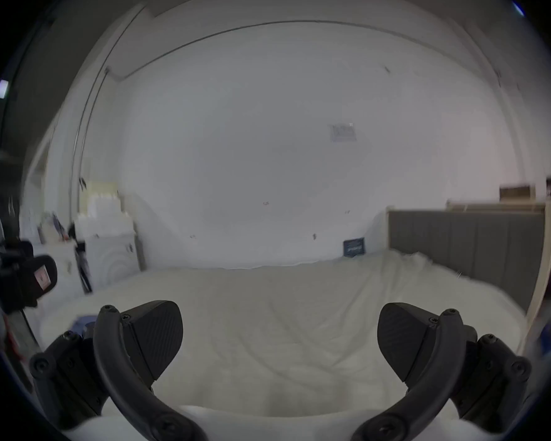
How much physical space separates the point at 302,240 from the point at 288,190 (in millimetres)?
386

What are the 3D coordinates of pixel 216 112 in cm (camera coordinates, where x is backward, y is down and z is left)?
(-131.1, -93.5, 52.6)

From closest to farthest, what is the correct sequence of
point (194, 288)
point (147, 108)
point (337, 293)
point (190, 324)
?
point (190, 324)
point (337, 293)
point (194, 288)
point (147, 108)

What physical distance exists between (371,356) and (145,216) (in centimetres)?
188.2

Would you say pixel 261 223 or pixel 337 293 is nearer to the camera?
pixel 337 293

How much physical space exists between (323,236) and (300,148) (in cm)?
69.4

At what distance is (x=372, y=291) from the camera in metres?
0.62

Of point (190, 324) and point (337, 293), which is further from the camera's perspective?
point (337, 293)

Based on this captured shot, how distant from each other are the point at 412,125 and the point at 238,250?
1.95 meters

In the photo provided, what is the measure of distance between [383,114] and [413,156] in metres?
0.46

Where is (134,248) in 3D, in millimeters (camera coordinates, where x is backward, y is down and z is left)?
(-1270, 254, 1279)

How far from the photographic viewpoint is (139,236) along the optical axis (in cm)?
141.9

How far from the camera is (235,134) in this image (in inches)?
51.54

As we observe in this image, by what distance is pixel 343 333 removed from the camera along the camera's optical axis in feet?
1.41

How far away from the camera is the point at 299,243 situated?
1.30m

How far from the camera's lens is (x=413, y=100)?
3.754 feet

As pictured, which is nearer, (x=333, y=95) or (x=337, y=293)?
(x=337, y=293)

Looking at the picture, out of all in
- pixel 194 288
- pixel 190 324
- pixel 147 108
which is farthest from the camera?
pixel 147 108

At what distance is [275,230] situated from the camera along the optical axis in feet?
4.31

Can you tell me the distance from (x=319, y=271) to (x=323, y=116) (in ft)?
3.89

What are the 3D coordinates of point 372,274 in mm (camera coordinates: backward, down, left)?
(-775, 274, -487)

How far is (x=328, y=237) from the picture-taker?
4.218 ft

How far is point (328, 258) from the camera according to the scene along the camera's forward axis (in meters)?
1.29
